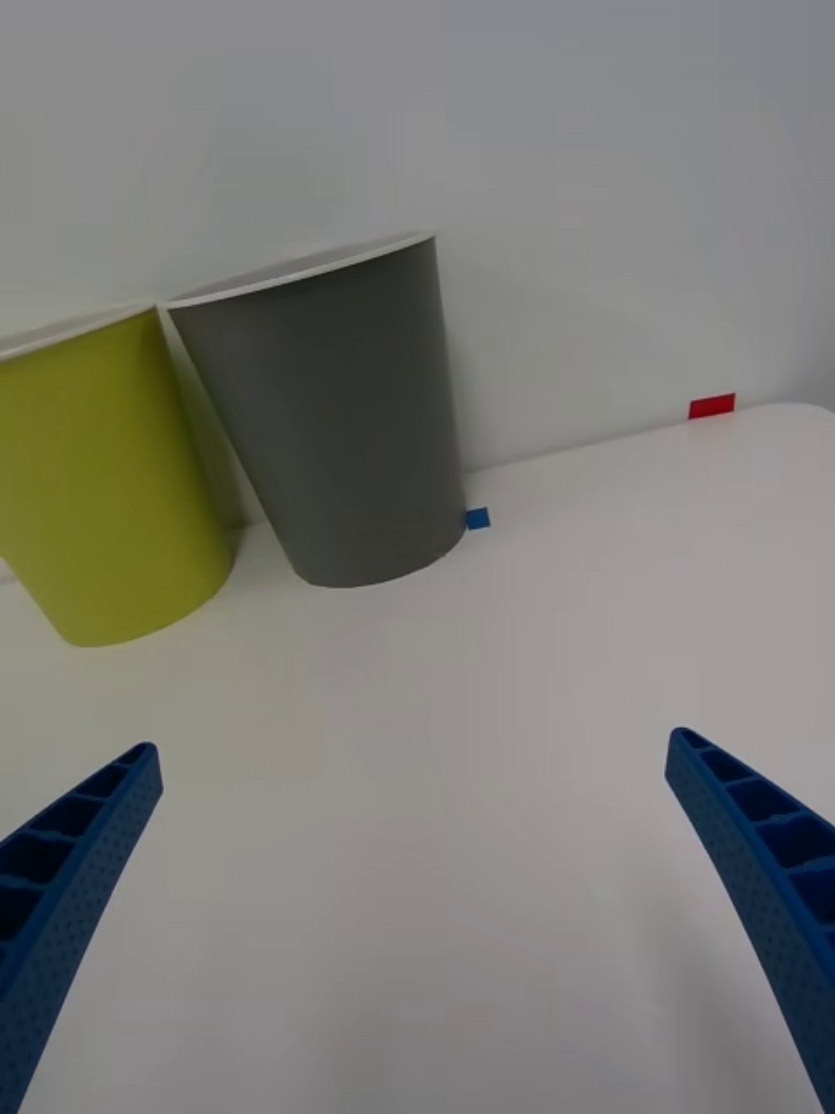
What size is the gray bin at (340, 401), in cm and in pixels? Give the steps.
Real size ≈ 27.6 cm
Edge pixels: (296, 262), (386, 578)
Size in pixels = √((386 − 296)² + (578 − 262)²) = 329 px
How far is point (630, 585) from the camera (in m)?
0.451
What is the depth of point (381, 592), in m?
0.517
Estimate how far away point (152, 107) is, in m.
0.516
